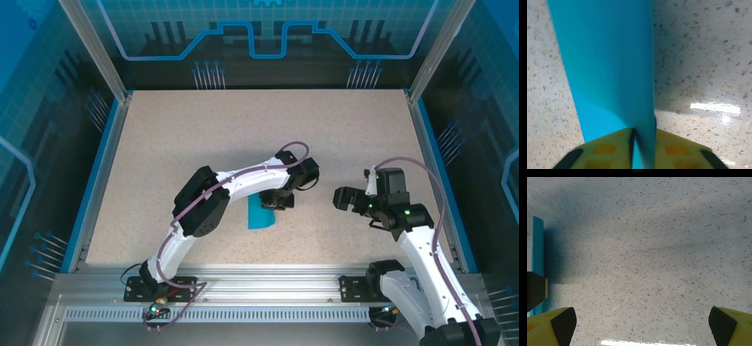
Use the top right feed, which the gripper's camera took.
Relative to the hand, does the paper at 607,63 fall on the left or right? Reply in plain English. Relative to my fingers, the paper at 607,63 is on my left.
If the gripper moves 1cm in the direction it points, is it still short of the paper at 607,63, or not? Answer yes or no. yes
